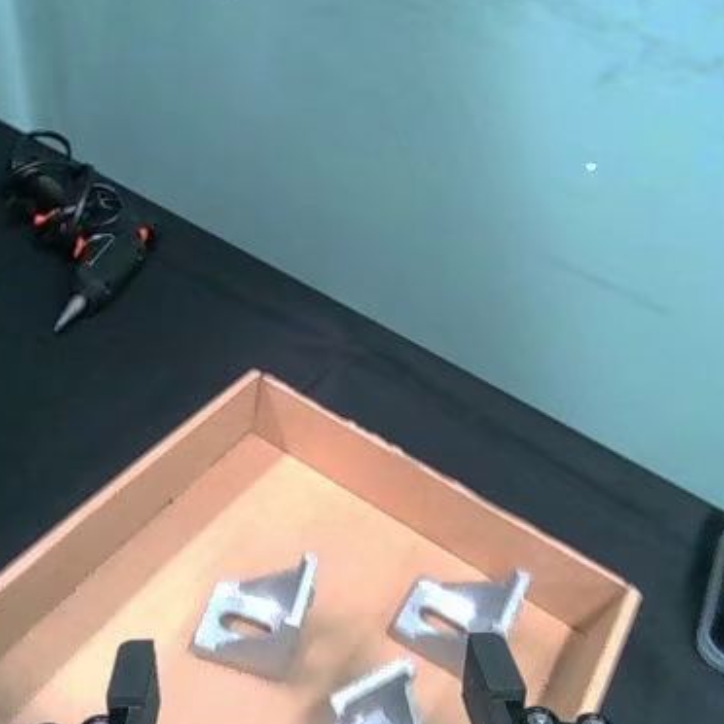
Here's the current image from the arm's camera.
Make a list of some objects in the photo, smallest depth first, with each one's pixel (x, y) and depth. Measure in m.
- silver metal bracket: [253, 625]; 0.324 m
- silver metal bracket: [434, 619]; 0.337 m

